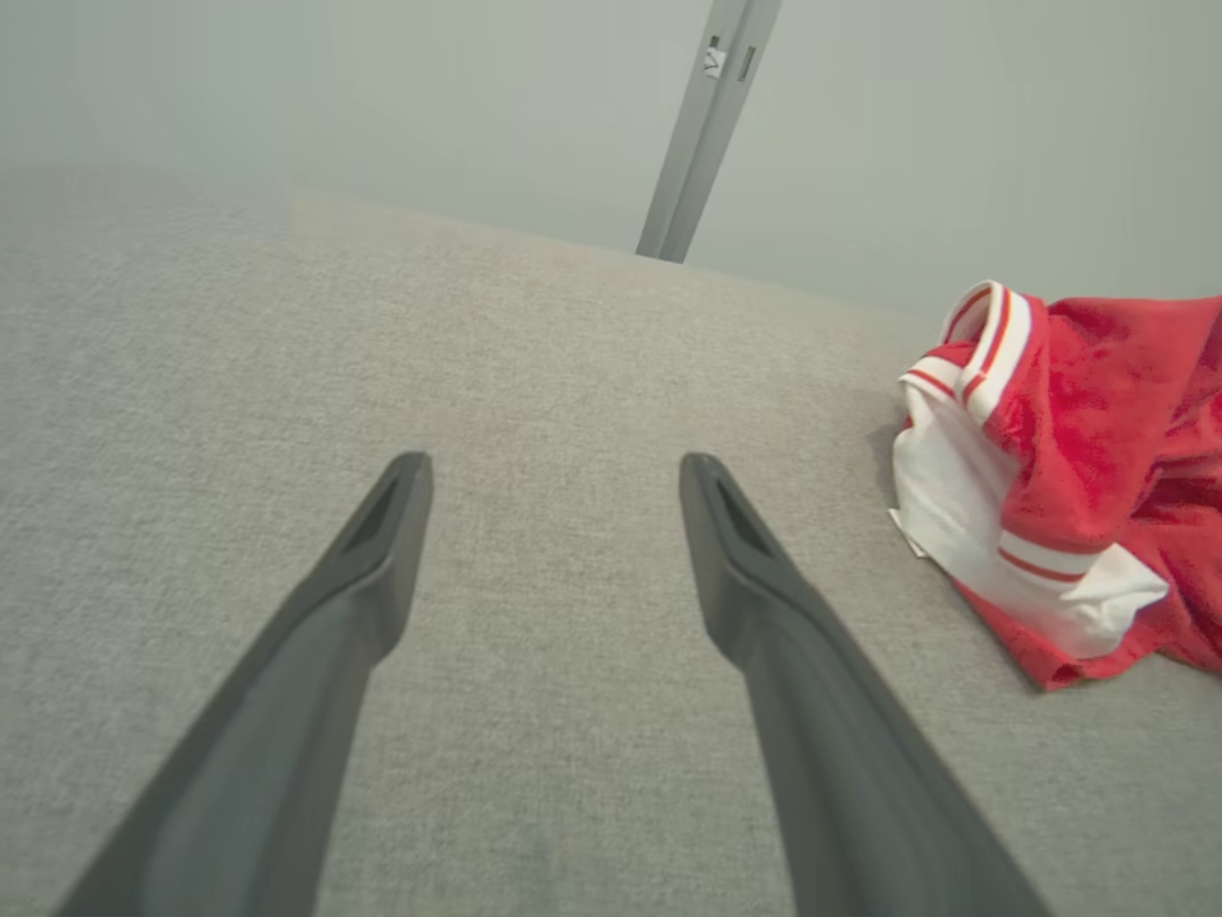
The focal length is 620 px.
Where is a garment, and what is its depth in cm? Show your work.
Location: (1071, 431)
Edges: (1122, 299), (1122, 670)
Span in the image = 670 - 299 = 371 px
Real span ≈ 14.5 cm
Depth = focal length × real span / span in the image = 620 × 14.5 / 371 = 24.2 cm
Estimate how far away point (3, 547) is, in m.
0.17
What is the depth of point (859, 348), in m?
0.39
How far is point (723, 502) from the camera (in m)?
0.10
